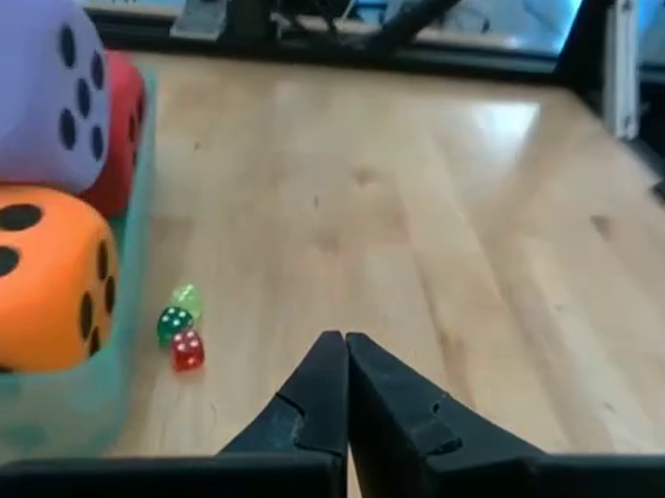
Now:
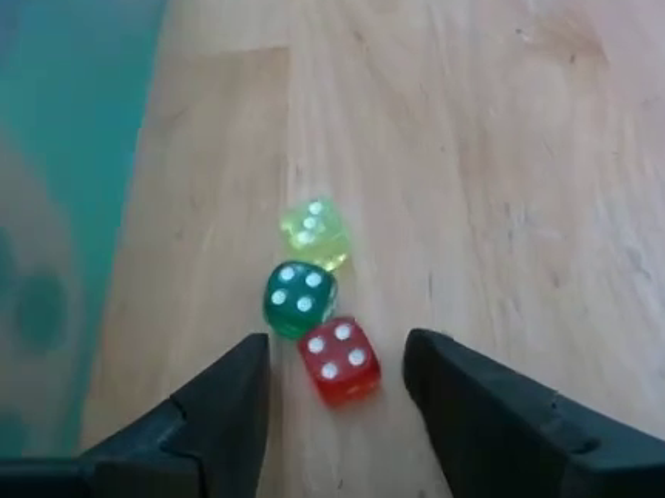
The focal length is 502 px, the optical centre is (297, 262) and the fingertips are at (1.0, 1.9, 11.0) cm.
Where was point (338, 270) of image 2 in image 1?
[195, 317]
